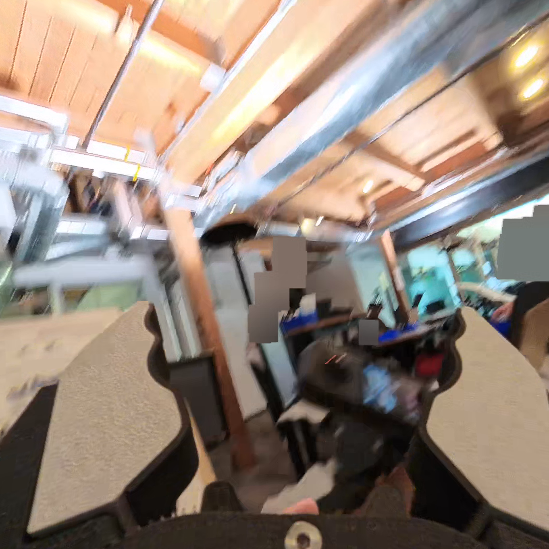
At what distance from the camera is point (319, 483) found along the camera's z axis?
0.235 m

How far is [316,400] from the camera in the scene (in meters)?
0.195

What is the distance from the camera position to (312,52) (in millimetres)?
2425

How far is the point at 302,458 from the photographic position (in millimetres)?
2007

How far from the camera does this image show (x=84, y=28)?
259.2 cm

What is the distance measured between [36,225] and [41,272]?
1037 mm

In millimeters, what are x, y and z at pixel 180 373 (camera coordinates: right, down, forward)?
(-287, 325, 1025)

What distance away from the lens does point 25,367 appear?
0.505 metres

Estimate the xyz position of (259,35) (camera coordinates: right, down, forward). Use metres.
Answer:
(-0.064, -1.575, 2.463)

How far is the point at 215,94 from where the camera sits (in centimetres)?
287.2

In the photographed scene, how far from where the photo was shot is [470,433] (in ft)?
0.206

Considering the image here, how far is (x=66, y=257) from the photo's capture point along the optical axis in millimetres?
3541

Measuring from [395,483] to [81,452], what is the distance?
0.217 meters

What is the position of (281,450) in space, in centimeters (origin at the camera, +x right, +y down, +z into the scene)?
(10.1, 191.7, 325.4)
